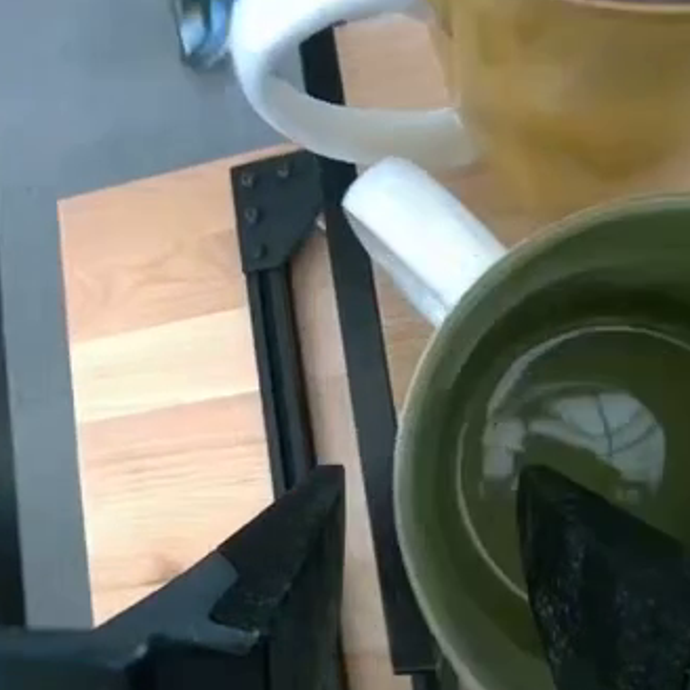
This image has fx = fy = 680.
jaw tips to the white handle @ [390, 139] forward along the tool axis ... 2.7 in
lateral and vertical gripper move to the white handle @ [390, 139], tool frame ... left 0.2 in / up 2.0 in
